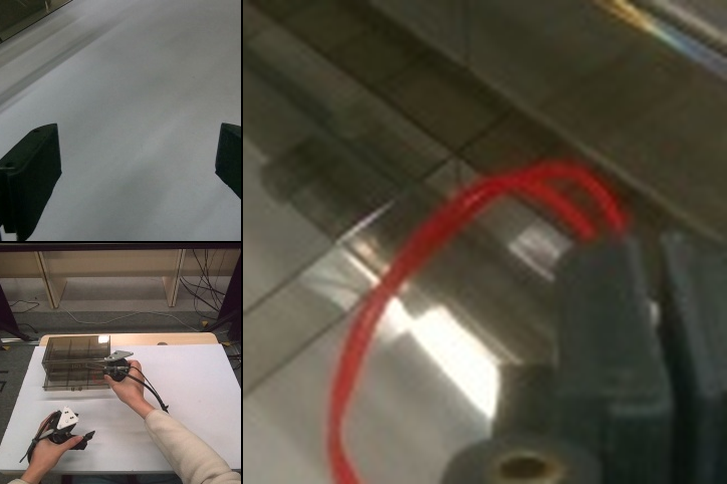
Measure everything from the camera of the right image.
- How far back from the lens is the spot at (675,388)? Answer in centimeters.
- 8.3cm
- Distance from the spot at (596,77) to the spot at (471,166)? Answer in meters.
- 0.046m
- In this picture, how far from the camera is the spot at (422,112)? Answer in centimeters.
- 17.7cm
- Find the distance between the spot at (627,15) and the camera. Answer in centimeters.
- 11.9cm
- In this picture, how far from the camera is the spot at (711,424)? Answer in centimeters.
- 7.5cm
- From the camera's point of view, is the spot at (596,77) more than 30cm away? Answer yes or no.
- no
